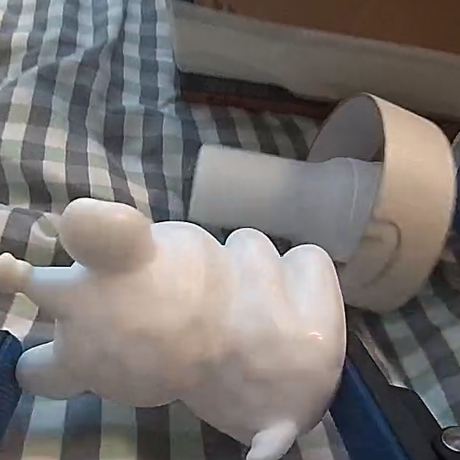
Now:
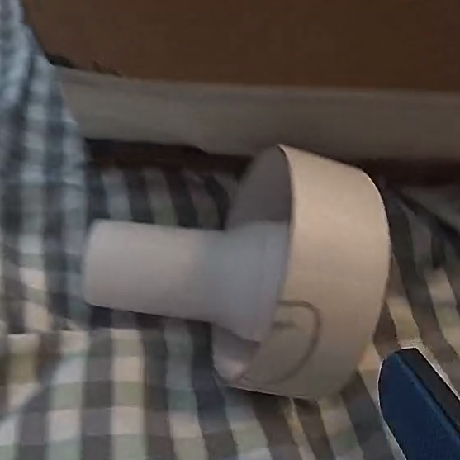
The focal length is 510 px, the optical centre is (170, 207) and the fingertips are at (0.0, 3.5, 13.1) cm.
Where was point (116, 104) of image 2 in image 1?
[225, 40]
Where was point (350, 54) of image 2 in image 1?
[429, 19]
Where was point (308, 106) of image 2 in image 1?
[387, 61]
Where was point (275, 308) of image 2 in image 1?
[366, 227]
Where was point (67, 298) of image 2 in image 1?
[167, 212]
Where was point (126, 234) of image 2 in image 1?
[229, 159]
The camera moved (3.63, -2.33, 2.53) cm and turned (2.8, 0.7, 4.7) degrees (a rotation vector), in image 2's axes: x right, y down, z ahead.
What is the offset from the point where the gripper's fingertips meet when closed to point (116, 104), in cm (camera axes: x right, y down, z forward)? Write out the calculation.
Same point in image 1: (225, 40)
Lens distortion: small
Without the rotation = (225, 40) rotated by (-2.8, -0.7, -4.7) degrees = (205, 64)
Shift in x = 205 - 116 = 89 px
Pixels from centre = 205 - 170 = 35 px
Depth = (focal length * move right - pixels from centre * move ahead) / shift = (510 * 3.63 - 35 * 2.53) / 89 = (1851.3 - 88.55) / 89 = 1762.75 / 89 = 19.8 cm
Right of the camera = (x - centre x) * depth / focal length = (116 - 170) * 19.8 / 510 = -2.1 cm
Down from the camera = (y - centre y) * depth / focal length = (104 - 207) * 19.8 / 510 = -4.0 cm
From the fingertips = (right, down, depth) - fingertips = (-2.1, -4.0, 19.8) - (0.0, 3.5, 13.1) = (-2.1, -7.5, 6.7) cm
Between the fingers? no
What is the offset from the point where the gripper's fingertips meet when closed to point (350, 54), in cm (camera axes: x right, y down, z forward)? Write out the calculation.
Same point in image 1: (429, 19)
Lens distortion: too large to triangulate
Depth by eye ≈ 15.3 cm
Right of the camera ≈ 5.9 cm
Down from the camera ≈ -4.9 cm
From the fingertips = (right, down, depth) - fingertips = (5.9, -4.9, 15.3) - (0.0, 3.5, 13.1) = (5.9, -8.4, 2.2) cm
Between the fingers? no
